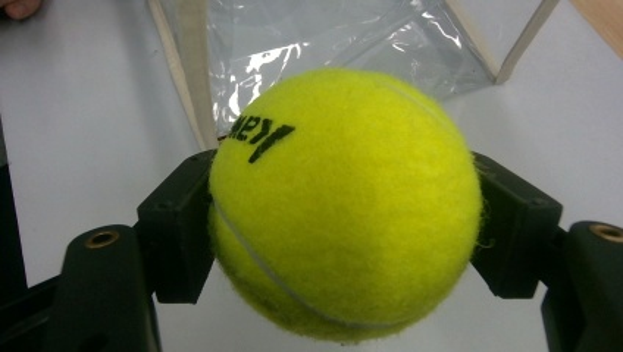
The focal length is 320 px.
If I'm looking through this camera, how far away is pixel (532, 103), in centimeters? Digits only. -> 26.3
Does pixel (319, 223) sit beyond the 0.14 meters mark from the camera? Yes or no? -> no
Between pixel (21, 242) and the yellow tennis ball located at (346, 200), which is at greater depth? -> pixel (21, 242)
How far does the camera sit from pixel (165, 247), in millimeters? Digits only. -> 72
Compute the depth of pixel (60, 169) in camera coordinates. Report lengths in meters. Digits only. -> 0.245
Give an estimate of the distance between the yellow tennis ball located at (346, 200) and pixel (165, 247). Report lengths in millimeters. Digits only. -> 43
